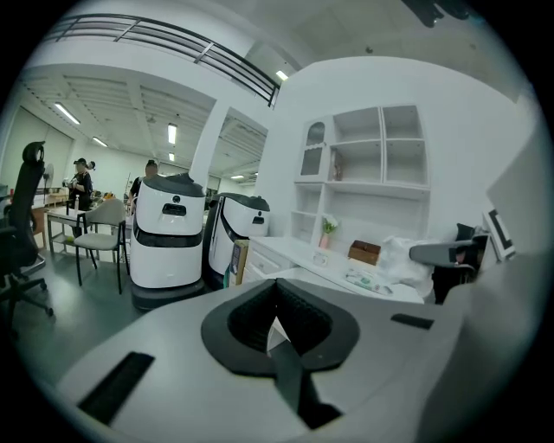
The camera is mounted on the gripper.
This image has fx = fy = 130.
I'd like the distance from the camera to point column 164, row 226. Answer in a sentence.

Seen from the camera, point column 164, row 226 lies at a depth of 73 cm.

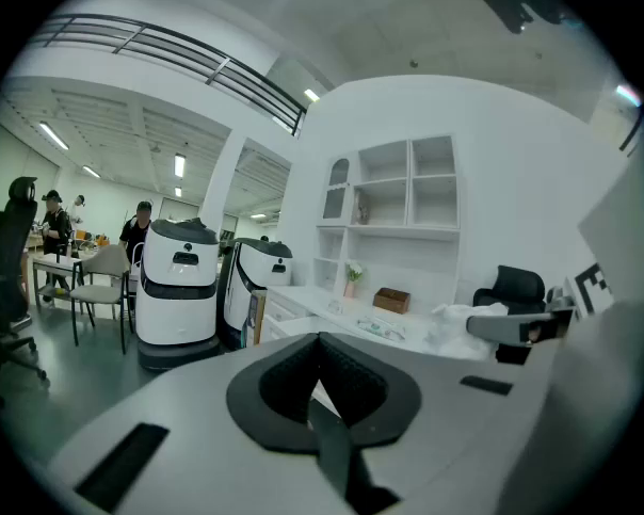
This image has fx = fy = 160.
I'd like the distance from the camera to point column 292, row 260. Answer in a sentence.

Seen from the camera, point column 292, row 260 lies at a depth of 182 cm.

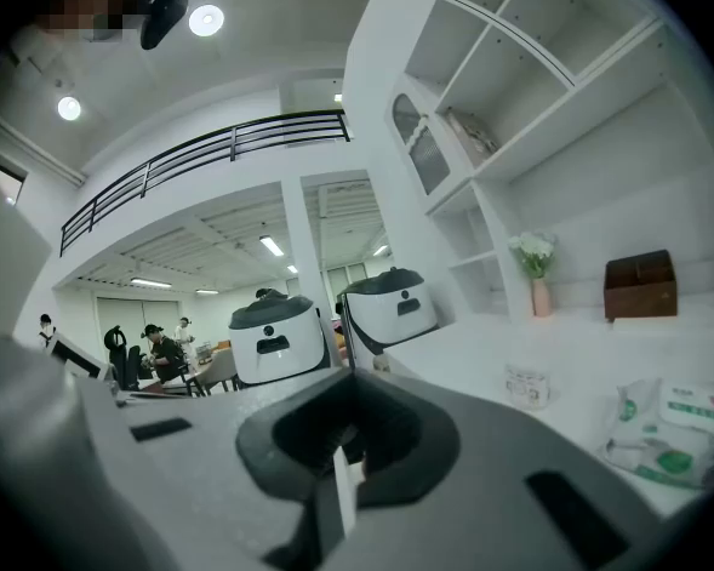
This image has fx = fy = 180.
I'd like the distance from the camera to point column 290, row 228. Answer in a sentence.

Seen from the camera, point column 290, row 228 lies at a depth of 168 cm.

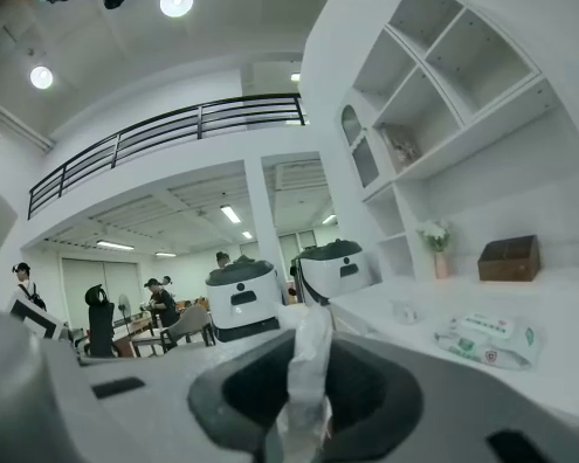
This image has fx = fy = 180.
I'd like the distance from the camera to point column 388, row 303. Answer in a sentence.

Seen from the camera, point column 388, row 303 lies at a depth of 57 cm.

